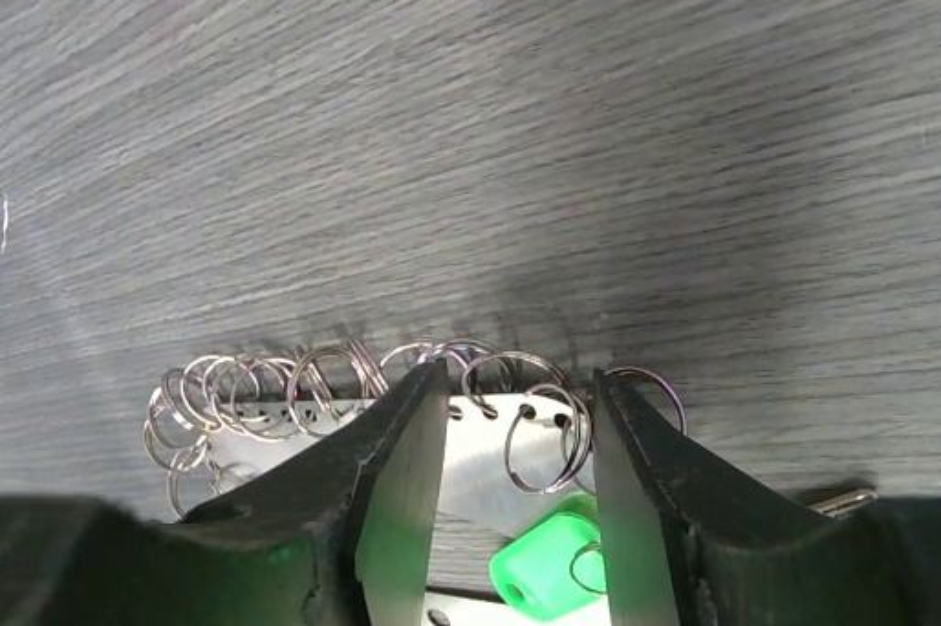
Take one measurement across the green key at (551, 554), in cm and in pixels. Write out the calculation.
Physical size ≈ 2.3 cm
Opposite edges: (531, 526), (587, 605)
Size in the image = √((587 − 531)² + (605 − 526)²) = 97 px
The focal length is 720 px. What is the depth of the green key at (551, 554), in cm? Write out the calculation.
Depth = focal length × physical size / size in the image = 720 × 2.3 / 97 = 17.1 cm
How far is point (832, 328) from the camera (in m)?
0.127
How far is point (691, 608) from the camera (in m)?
0.063
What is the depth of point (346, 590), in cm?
7.2
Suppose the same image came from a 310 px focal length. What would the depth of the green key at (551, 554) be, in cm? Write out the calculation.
Depth = focal length × physical size / size in the image = 310 × 2.3 / 97 = 7.4 cm
